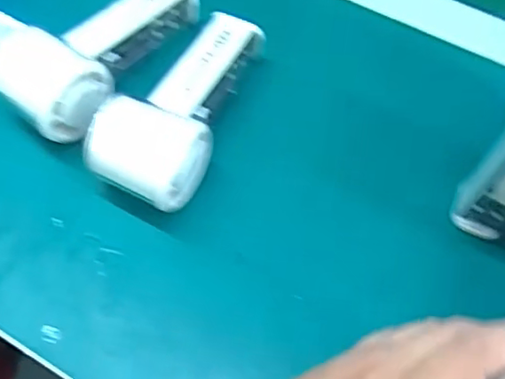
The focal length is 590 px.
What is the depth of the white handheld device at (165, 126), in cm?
38.5
